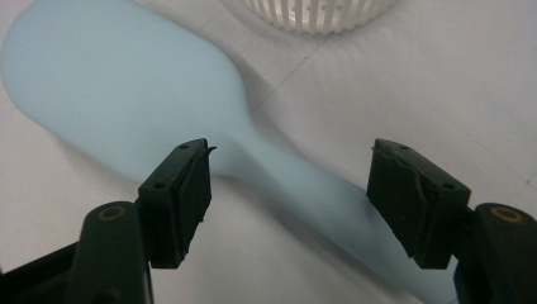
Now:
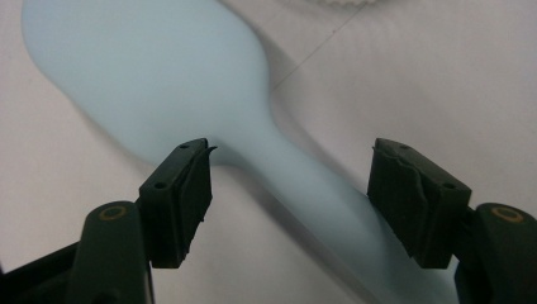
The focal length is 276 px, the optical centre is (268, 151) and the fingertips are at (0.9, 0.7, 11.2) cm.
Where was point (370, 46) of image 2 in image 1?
[338, 70]
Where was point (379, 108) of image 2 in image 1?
[351, 124]
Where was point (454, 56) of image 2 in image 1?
[411, 79]
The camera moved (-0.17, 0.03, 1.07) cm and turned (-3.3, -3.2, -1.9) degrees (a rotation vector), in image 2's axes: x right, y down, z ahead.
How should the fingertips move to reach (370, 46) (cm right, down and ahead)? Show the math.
In image 1: (338, 70)
Lens distortion: small
Without the rotation = (338, 70) rotated by (3.3, 3.2, 1.9) degrees = (359, 54)
Parallax in x = 359 - 370 = -11 px
Pixels from centre = 359 - 268 = 91 px
Depth = (focal length * move right - pixels from centre * move ahead) / parallax = (276 * (-0.17) - 91 * 1.07) / (-11) = (-46.92 - 97.37) / (-11) = -144.29 / (-11) = 13.1 cm
Right of the camera = (x - centre x) * depth / focal length = (370 - 268) * 13.1 / 276 = 4.8 cm
Down from the camera = (y - centre y) * depth / focal length = (46 - 151) * 13.1 / 276 = -5.0 cm
From the fingertips = (right, down, depth) - fingertips = (4.8, -5.0, 13.1) - (0.9, 0.7, 11.2) = (3.9, -5.7, 1.9) cm
Between the fingers? no
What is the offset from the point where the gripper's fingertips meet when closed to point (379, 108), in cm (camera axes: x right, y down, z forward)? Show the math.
In image 1: (351, 124)
Lens distortion: small
Without the rotation = (351, 124) rotated by (3.3, 3.2, 1.9) degrees = (370, 110)
Parallax in x = 370 - 379 = -9 px, too small to triangulate
Depth ≈ 12.7 cm
Right of the camera = (x - centre x) * depth / focal length = (379 - 268) * 12.7 / 276 = 5.1 cm
Down from the camera = (y - centre y) * depth / focal length = (108 - 151) * 12.7 / 276 = -2.0 cm
From the fingertips = (right, down, depth) - fingertips = (5.1, -2.0, 12.7) - (0.9, 0.7, 11.2) = (4.2, -2.7, 1.5) cm
Between the fingers? no
